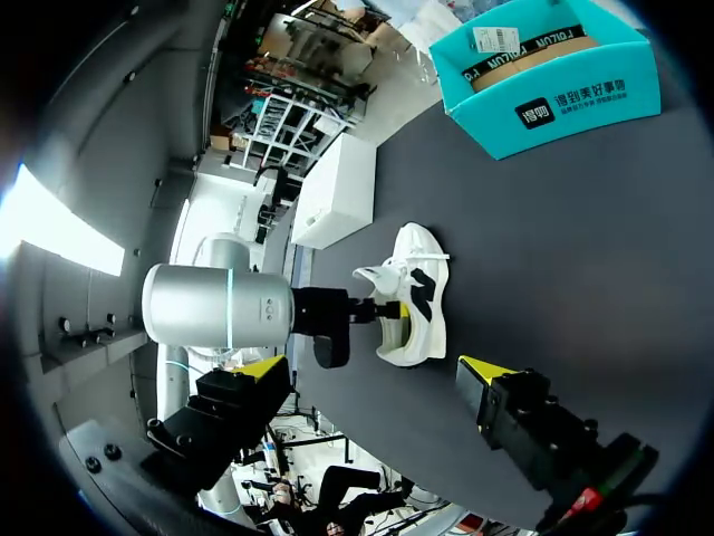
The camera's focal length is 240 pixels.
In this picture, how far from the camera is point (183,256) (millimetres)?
3508 mm
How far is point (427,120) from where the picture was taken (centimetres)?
55.1 cm
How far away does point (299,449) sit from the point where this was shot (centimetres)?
296.7 cm
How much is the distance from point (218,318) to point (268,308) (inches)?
2.4 in
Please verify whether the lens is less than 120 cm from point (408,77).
No
